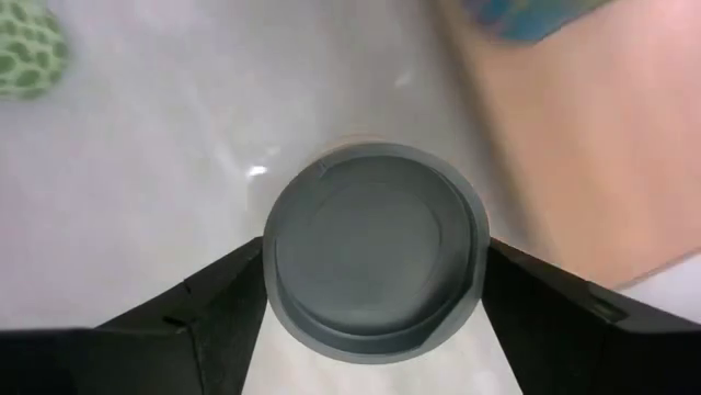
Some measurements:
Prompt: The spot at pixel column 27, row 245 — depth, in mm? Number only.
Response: 227

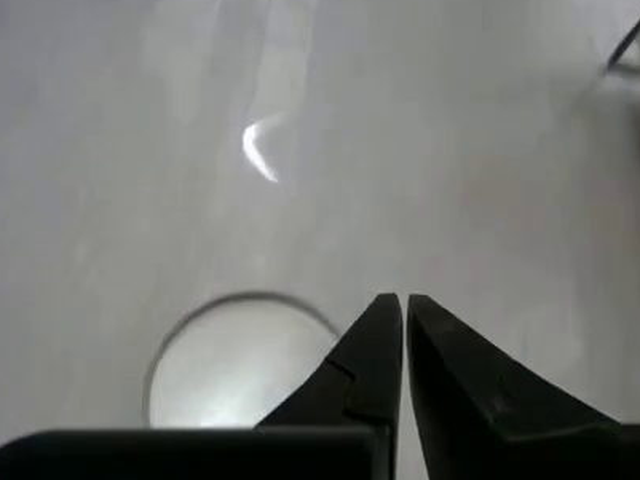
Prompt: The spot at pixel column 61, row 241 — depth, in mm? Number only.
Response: 279

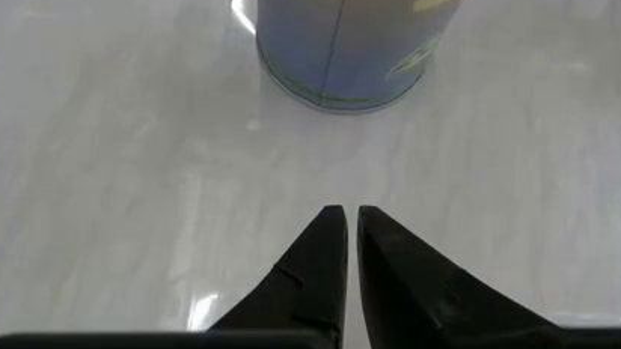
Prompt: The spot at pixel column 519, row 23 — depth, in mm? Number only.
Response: 199

